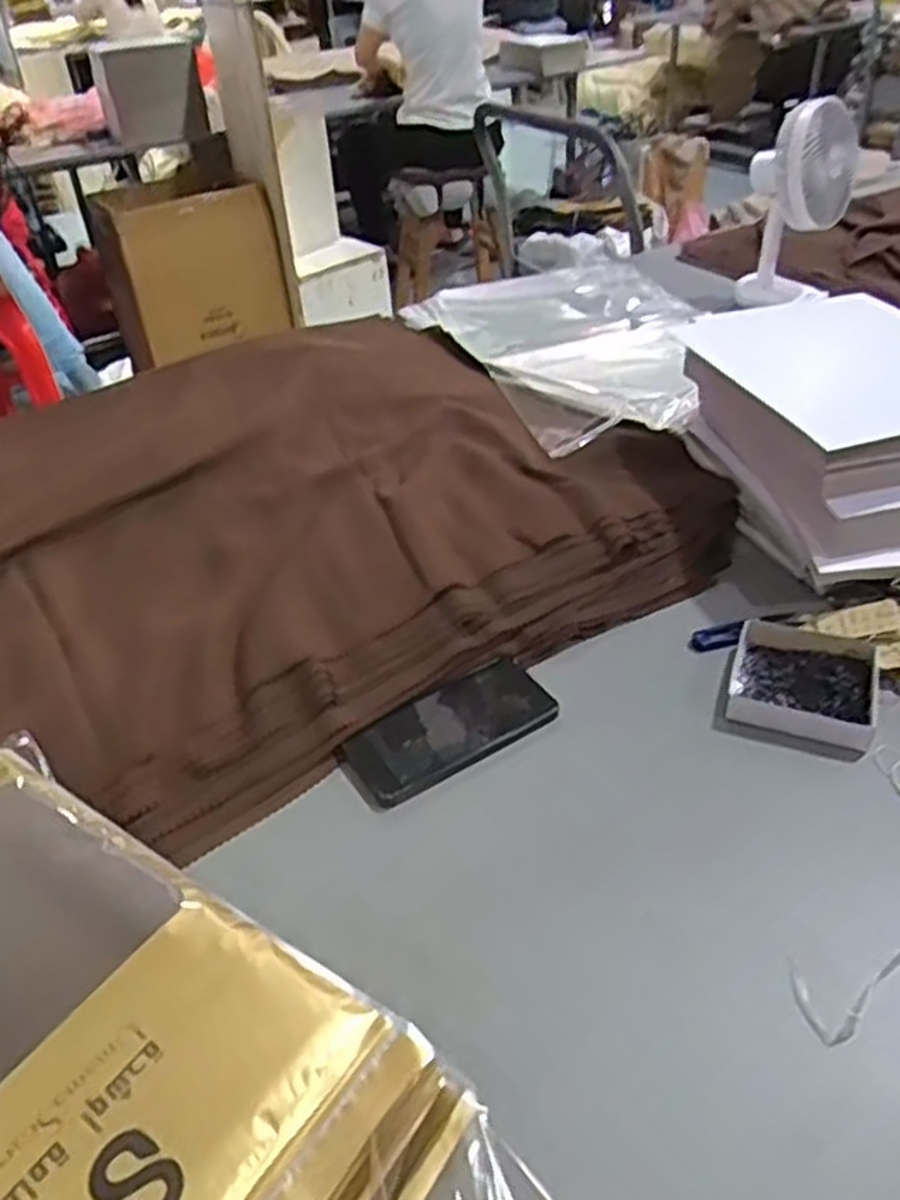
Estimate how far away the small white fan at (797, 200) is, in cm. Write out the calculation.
Edges: (818, 97), (777, 304)
True size: about 29.3 cm
Size in the image = sqrt((818 - 777)^2 + (304 - 97)^2) = 211 px
Focal length: about 890 px
Depth = focal length * true size / size in the image = 890 * 29.3 / 211 = 123.6 cm
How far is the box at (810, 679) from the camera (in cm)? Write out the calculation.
Edges: (730, 669), (878, 702)
True size: about 12.4 cm
Size in the image = sqrt((878 - 730)^2 + (702 - 669)^2) = 152 px
Depth = focal length * true size / size in the image = 890 * 12.4 / 152 = 72.6 cm
